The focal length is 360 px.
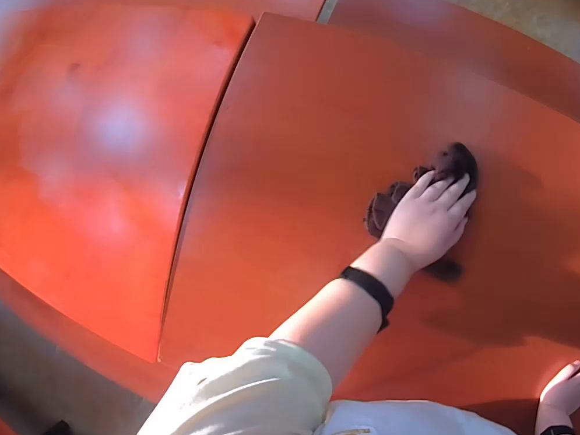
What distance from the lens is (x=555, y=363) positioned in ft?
1.45

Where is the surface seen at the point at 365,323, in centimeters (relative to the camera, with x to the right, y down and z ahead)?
(7.8, 11.4, 36.8)

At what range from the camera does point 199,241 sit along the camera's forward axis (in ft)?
1.75

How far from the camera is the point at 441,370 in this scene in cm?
47.1

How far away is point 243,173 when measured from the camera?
51.2 cm

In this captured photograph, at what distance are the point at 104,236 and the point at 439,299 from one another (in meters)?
0.55

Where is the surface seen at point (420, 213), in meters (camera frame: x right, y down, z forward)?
(0.164, -0.006, 0.434)

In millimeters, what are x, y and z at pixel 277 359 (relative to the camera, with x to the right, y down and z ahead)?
(-15, 122, 297)

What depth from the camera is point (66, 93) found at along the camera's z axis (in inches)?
23.34

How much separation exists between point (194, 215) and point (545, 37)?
1508 millimetres

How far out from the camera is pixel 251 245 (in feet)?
1.68

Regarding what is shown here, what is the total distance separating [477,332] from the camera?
454 millimetres

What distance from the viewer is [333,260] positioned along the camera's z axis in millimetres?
484

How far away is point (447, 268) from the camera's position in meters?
0.46

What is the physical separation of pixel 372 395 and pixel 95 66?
76.4cm
